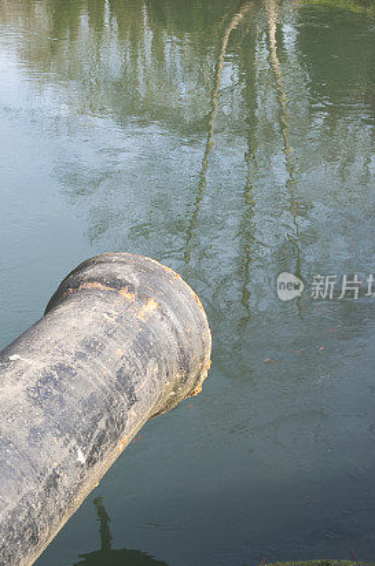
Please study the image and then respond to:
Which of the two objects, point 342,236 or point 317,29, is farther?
point 317,29

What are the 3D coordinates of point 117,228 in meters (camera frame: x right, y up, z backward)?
(-0.57, 0.44, -6.92)

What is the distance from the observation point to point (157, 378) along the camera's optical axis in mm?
3077

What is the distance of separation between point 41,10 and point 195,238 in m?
10.9

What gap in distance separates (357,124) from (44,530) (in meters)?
7.78

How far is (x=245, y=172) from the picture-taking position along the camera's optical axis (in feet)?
26.7

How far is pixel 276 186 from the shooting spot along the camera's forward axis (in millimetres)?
7820

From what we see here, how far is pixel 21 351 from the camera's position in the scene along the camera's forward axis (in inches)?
108

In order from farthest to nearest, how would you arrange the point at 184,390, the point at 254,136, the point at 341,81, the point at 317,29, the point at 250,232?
the point at 317,29
the point at 341,81
the point at 254,136
the point at 250,232
the point at 184,390

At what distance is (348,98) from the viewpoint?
34.1ft

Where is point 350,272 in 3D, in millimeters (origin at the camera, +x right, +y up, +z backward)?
(1192, 75, -6341)

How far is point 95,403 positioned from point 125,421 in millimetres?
194

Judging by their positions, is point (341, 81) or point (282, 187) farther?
point (341, 81)

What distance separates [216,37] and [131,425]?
11425 millimetres

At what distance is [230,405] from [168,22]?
1114 cm

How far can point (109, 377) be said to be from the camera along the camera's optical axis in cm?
281

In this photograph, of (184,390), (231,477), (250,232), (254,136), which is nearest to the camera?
(184,390)

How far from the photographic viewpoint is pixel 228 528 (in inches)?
156

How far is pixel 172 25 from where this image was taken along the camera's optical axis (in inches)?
569

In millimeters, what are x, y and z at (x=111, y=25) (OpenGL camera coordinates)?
(-1304, 4436, -14639)

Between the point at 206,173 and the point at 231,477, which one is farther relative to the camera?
the point at 206,173

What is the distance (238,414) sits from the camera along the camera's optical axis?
15.6 ft

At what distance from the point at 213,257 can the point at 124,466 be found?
8.09 feet
